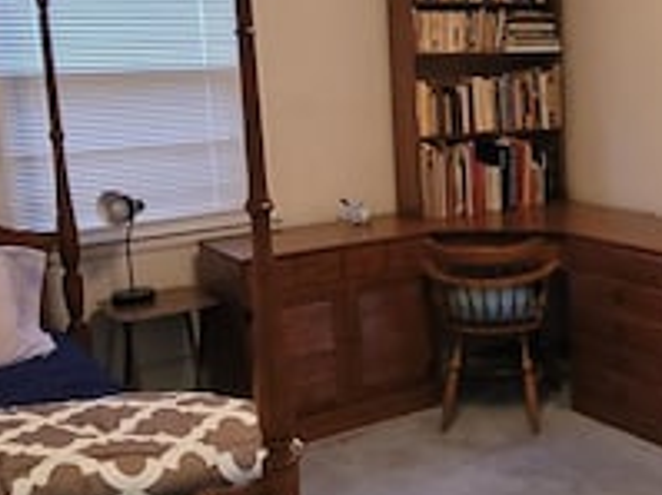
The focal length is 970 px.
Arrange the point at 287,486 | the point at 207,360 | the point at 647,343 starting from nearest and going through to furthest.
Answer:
1. the point at 287,486
2. the point at 647,343
3. the point at 207,360

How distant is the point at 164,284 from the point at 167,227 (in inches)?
8.4

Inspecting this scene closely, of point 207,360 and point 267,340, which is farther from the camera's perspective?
point 207,360

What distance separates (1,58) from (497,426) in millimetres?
2109

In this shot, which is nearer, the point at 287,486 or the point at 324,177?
the point at 287,486

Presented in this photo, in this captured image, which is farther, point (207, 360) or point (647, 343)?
point (207, 360)

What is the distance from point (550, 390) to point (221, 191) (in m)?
1.52

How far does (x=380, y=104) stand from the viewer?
13.5ft

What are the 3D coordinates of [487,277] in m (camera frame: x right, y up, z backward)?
(0.56, -0.11, -3.46)

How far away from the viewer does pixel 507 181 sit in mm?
4130

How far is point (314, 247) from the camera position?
363cm

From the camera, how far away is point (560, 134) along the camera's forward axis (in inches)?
168

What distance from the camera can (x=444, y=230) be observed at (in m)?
3.79

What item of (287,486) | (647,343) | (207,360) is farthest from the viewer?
(207,360)

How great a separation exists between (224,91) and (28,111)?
0.68 metres

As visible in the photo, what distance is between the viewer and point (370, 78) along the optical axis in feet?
13.4

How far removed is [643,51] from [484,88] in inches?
27.7

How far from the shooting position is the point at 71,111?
3.72 m

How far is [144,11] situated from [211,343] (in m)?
1.24

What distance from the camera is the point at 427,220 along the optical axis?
4024 mm

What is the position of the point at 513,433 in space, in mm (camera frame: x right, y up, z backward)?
(667, -682, -3521)

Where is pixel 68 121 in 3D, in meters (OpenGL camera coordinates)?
(-0.86, 0.45, -3.72)

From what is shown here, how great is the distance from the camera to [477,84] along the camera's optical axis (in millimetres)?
4057
